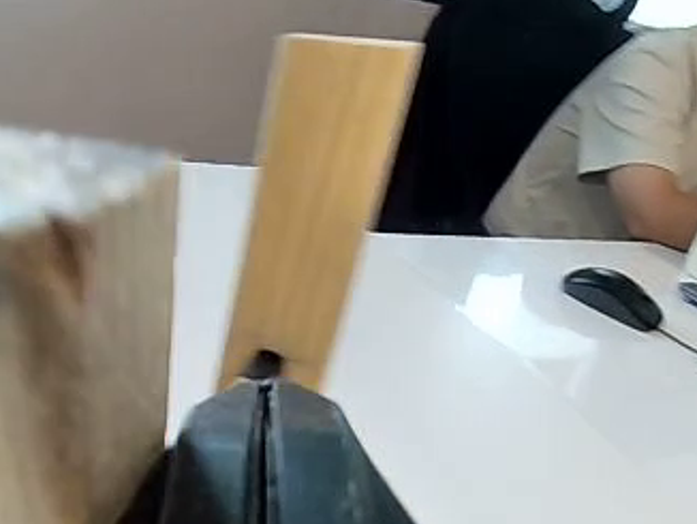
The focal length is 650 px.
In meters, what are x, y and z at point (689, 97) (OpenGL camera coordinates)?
(0.530, 0.249, -1.127)

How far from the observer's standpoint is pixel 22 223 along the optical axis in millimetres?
52

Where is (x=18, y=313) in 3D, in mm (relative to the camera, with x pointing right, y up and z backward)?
(-28, -4, -53)

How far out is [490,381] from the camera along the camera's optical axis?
20.45 inches

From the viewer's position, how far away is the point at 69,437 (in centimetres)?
5.8

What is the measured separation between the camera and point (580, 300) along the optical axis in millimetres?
708

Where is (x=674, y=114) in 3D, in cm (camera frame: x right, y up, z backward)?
(49.9, 21.9, -110.3)

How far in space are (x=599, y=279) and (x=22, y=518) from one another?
0.713 metres

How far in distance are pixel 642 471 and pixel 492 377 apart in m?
0.124

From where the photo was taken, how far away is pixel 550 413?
1.635ft

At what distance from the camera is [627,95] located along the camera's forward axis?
109.7 cm

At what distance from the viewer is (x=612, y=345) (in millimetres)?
629

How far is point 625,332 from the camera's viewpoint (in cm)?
66.1

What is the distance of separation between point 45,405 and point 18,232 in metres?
0.016

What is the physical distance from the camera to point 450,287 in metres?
0.663
